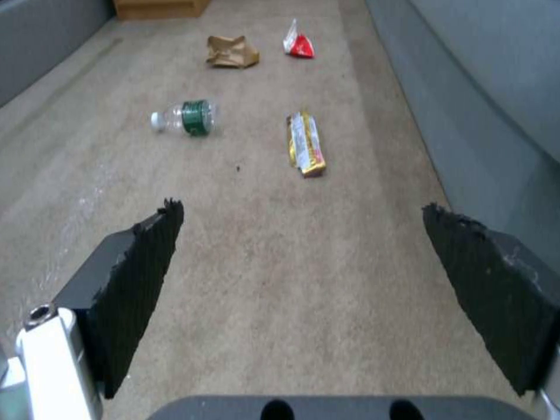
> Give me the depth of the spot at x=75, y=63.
109.2 cm
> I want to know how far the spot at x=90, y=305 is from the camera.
6.6 cm
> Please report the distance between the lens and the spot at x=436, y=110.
60.3 cm
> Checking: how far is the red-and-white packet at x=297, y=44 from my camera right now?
101.4 cm
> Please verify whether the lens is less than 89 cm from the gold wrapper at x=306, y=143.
yes
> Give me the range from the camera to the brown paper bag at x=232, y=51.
96.8 cm
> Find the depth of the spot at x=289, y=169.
63.6 cm
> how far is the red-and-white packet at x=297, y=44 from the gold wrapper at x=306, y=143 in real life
49.0 cm
